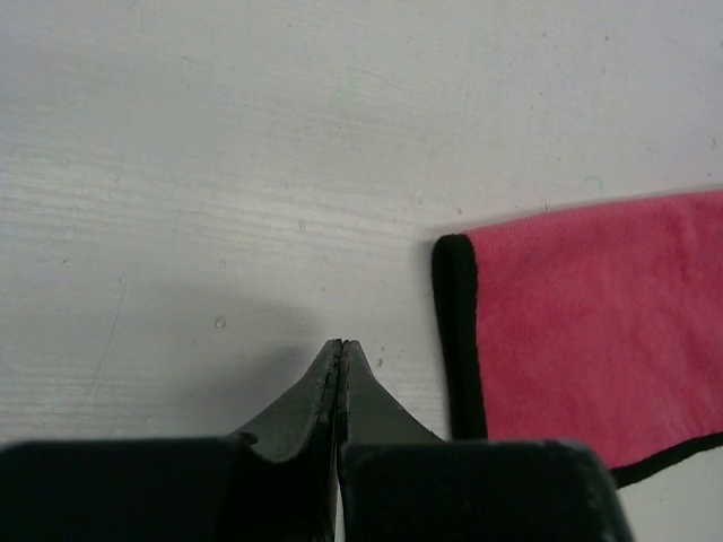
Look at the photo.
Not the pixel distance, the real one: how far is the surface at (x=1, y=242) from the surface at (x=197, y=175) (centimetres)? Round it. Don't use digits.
Six centimetres
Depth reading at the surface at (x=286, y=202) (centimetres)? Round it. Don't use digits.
Seventeen centimetres
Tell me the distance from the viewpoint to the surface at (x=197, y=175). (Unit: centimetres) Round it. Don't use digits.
Sixteen centimetres
